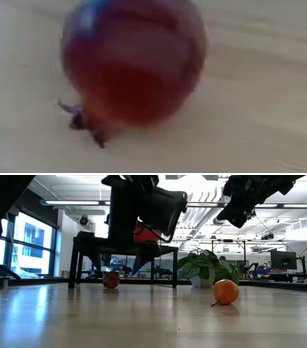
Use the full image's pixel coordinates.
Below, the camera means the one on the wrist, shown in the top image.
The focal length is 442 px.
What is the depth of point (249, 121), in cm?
16.3
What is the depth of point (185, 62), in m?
0.135
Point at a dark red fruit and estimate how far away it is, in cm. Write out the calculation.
Pixel: (133, 51)
Edges: (68, 78), (202, 25)
Apparent span = √((202 - 68)² + (78 - 25)²) = 144 px
Actual span ≈ 4.5 cm
Depth = focal length · actual span / apparent span = 442 · 4.5 / 144 = 13.8 cm
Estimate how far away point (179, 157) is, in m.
0.159
